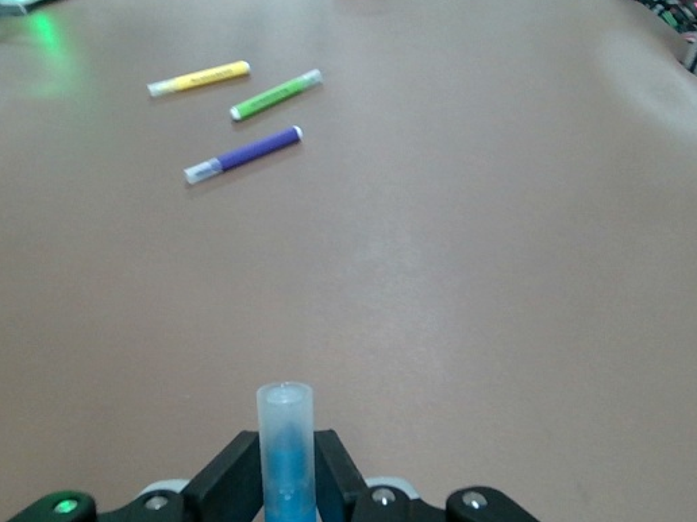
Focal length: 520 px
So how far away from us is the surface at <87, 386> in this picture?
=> 13.9 inches.
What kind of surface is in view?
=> A plain greyish-brown flat surface
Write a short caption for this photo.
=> Robot gripper and colourful markers
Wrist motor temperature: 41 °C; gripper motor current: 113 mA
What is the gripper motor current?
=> The gripper motor current is 113 mA.
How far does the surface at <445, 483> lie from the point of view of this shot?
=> 11.8 inches.
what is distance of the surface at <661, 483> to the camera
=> 11.7 inches.
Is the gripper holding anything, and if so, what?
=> Yes, it is holding a blue marker with a translucent cap.
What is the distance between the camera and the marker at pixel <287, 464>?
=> 5.4 inches.
